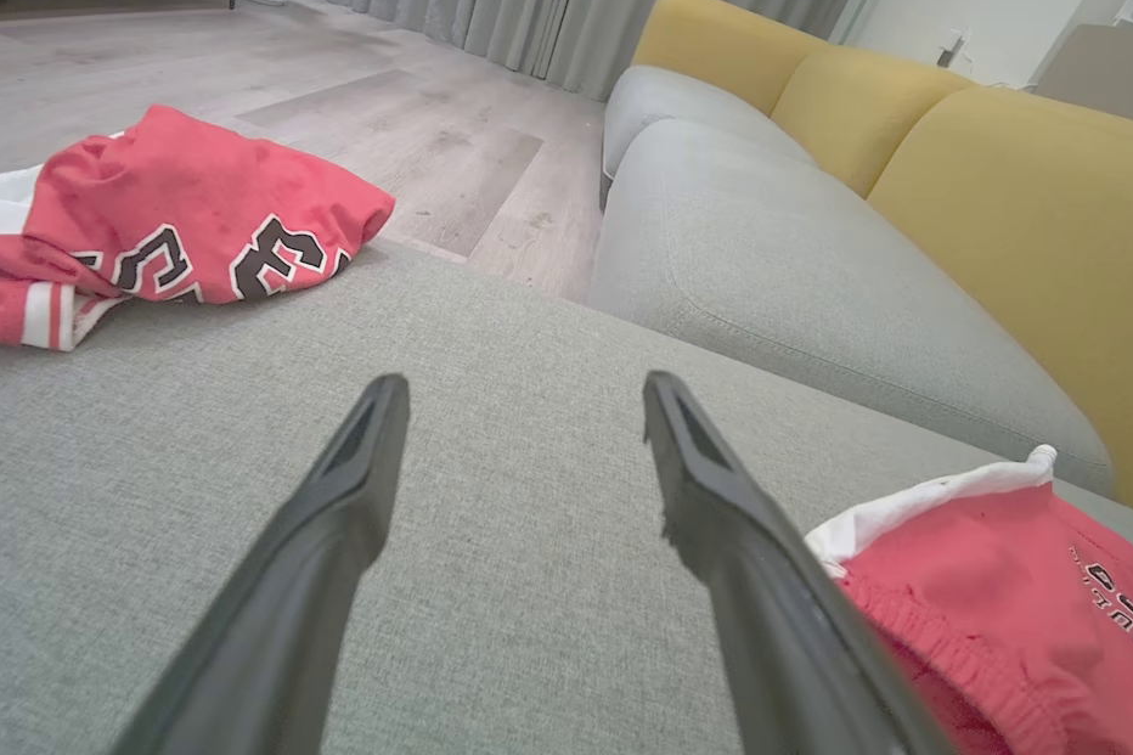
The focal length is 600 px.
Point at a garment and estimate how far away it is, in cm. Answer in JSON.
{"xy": [190, 212], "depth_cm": 27.5}
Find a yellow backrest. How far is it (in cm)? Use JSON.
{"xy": [1114, 230], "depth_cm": 78.4}
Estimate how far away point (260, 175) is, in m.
0.352
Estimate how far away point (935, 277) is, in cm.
89.0
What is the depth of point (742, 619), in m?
0.069
